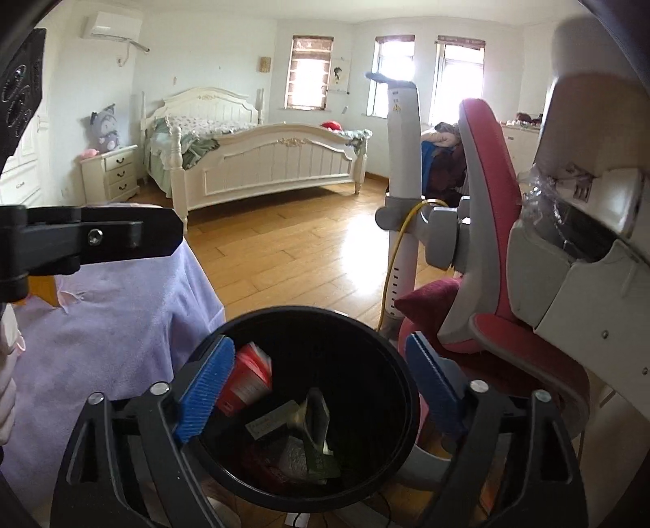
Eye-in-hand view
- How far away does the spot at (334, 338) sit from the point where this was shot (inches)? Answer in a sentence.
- The camera sees the spot at (334, 338) at a depth of 13.9 in.
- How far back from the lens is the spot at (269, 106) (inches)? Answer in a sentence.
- From the viewpoint of this photo, the spot at (269, 106) is 129.0 in away.
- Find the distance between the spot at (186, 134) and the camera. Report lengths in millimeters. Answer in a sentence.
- The range from the camera to the spot at (186, 134) is 1231 mm.
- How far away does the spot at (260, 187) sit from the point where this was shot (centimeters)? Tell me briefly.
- The spot at (260, 187) sits 175.9 cm from the camera.
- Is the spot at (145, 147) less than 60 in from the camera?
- No
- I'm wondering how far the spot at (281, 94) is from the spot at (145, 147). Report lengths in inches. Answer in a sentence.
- In the real scene, the spot at (145, 147) and the spot at (281, 94) are separated by 86.5 in, point to point.
